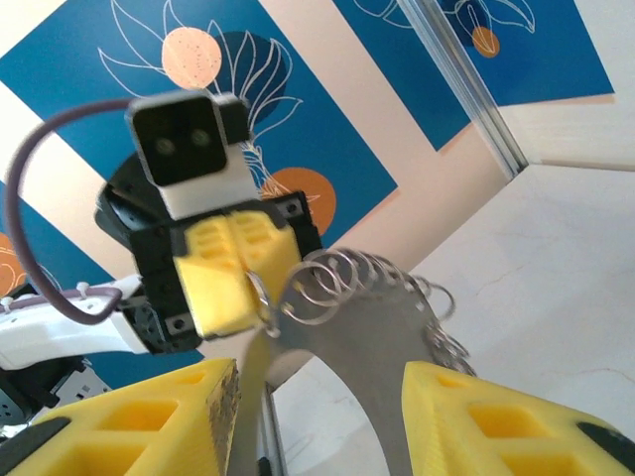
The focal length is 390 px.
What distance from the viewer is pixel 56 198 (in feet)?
2.22

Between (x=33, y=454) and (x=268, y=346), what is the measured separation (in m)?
0.09

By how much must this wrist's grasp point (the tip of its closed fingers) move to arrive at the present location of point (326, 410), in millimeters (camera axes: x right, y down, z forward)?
(18, 252, 550)

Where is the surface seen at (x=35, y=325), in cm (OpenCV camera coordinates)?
(-26.5, 8.3, 36.5)

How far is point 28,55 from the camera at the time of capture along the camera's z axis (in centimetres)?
62.1

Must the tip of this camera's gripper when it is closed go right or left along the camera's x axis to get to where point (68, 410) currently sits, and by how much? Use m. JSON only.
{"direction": "left", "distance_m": 0.044}

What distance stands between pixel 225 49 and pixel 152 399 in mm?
722

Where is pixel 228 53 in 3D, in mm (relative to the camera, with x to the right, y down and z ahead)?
(-153, -327, 686)

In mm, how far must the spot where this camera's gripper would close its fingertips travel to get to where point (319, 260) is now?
67

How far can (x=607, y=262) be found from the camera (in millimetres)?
503

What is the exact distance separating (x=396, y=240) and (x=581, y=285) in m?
0.38

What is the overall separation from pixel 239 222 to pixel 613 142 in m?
0.67

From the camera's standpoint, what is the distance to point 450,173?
0.83 meters

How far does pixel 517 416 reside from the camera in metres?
0.07

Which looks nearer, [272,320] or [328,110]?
[272,320]

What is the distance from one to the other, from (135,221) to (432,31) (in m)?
0.68

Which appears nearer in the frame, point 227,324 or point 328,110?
point 227,324

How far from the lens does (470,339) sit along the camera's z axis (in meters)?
0.56

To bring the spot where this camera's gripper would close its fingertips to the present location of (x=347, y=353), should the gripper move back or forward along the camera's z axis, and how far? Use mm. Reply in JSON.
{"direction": "forward", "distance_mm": 59}

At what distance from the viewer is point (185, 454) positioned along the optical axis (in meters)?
0.06

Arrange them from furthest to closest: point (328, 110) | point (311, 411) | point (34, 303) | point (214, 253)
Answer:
point (328, 110), point (311, 411), point (34, 303), point (214, 253)

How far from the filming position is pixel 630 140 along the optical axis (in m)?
0.58

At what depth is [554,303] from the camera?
1.672ft

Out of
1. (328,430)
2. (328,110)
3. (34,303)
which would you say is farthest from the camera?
(328,110)

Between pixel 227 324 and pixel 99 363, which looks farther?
pixel 99 363

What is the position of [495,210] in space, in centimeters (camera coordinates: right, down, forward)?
(34.8, -5.3, 75.1)

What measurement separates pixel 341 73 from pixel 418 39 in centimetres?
16.8
